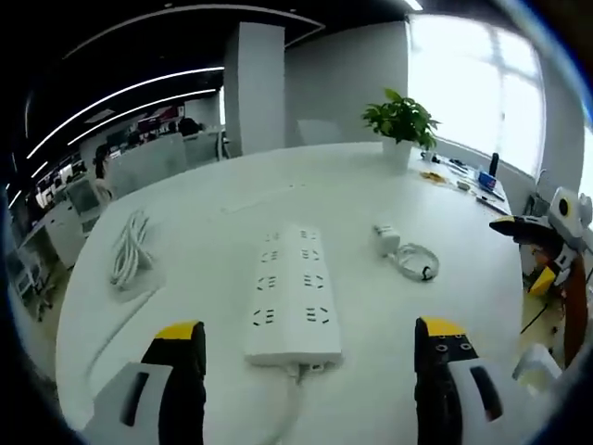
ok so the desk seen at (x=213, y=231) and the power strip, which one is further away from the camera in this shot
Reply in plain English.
I'd go with the desk.
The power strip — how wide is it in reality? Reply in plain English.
Around 8.8 cm, I'd say.
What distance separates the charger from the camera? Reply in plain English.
Around 27.6 cm.
